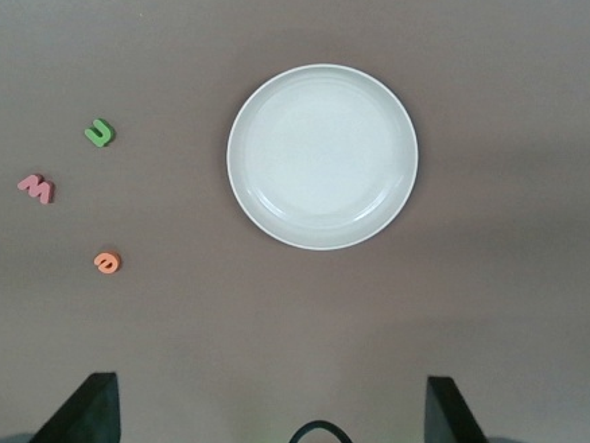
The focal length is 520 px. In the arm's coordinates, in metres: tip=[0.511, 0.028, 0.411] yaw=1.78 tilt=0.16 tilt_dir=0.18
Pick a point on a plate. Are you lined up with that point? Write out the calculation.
Plate: at (322, 143)
Going straight down, the gripper lands at: (299, 148)
Error right in the picture ≈ 0.026 m
Error up in the picture ≈ 0.005 m
Picture right, in the arm's axes = (cos(yaw), sin(yaw)) = (cos(1.78), sin(1.78)) = (-0.208, 0.978)
Picture up, in the arm's axes = (-sin(yaw), cos(yaw)) = (-0.978, -0.208)
Move = error right × picture right + error up × picture up = 0.026 × (-0.208, 0.978) + 0.005 × (-0.978, -0.208) = (-0.010, 0.024) m
Goal = tip + move = (0.511, 0.028) + (-0.010, 0.024) = (0.501, 0.052) m
Distance to move = √((-0.010)² + 0.024²) = 0.026 m
Lined up (within 0.02 m)? 0.026 ≥ 0.02, so no
